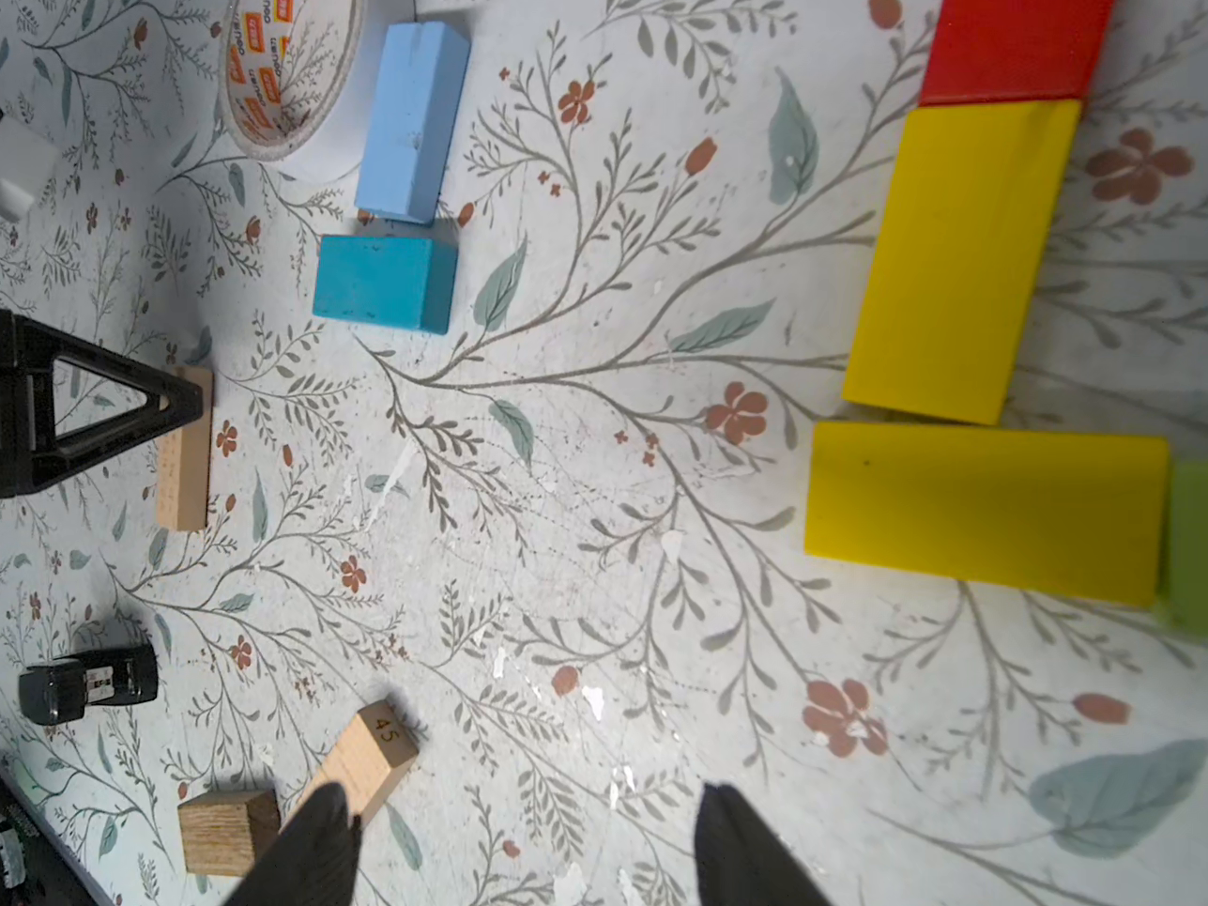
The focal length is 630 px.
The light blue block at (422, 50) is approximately 31mm in width.
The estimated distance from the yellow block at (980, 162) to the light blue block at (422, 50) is 175mm.
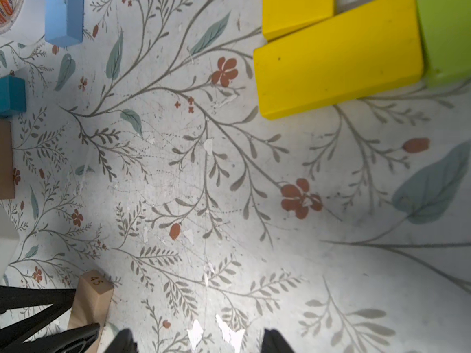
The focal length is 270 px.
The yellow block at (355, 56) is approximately 32mm in width.
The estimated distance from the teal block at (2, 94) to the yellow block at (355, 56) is 296mm.
